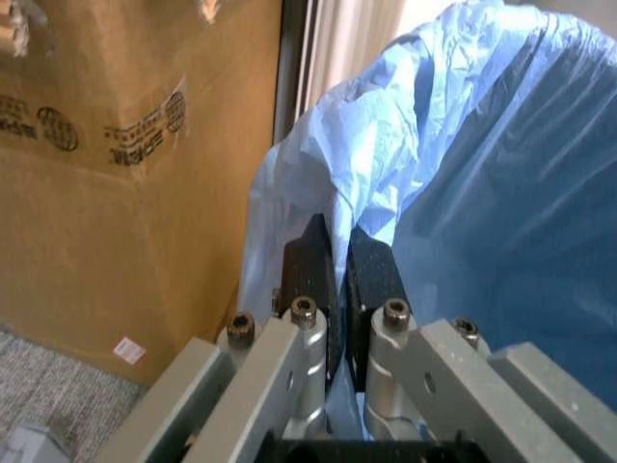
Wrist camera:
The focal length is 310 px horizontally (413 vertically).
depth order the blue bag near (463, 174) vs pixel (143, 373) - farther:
pixel (143, 373)
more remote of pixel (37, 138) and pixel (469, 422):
pixel (37, 138)
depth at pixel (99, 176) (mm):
226
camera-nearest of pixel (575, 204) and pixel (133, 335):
pixel (575, 204)
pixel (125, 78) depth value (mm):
192
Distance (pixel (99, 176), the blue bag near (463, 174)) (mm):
250
